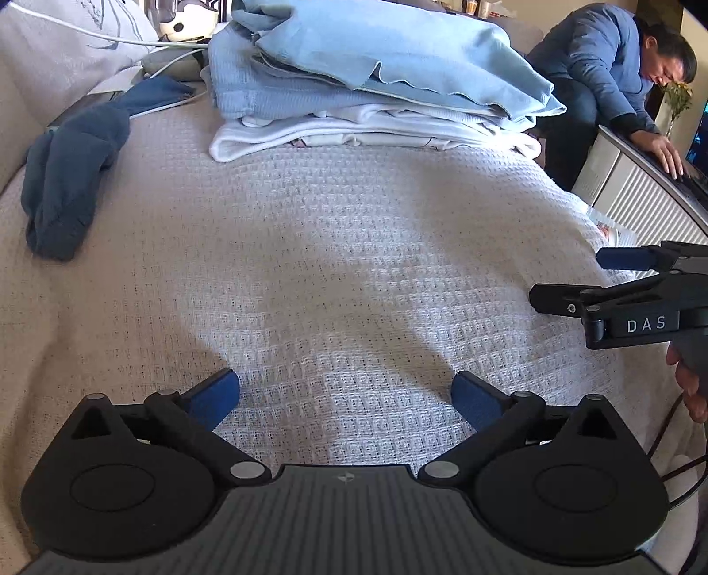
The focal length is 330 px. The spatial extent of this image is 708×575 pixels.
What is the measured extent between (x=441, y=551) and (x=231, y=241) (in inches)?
7.08

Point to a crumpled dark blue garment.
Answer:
(71, 186)

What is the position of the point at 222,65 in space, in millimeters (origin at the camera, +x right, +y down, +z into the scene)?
(-84, -160, 179)

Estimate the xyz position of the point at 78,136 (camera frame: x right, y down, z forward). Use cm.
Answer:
(-21.5, -12.9, 18.1)

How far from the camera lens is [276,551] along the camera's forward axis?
3.9 centimetres

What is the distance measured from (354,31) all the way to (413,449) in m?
0.30

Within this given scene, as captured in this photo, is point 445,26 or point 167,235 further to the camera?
point 445,26

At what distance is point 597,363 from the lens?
0.16m

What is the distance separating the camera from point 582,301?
141 mm

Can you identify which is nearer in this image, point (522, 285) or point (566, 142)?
point (522, 285)

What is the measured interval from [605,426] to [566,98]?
0.91 metres

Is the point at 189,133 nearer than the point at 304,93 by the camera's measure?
No

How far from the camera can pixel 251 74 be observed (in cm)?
18.9

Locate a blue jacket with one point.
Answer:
(611,75)

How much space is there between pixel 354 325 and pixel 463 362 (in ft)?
0.19

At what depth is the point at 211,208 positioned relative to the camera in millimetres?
197

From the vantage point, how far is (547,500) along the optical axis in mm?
44

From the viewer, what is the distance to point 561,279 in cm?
19.5

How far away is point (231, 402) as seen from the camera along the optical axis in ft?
0.41
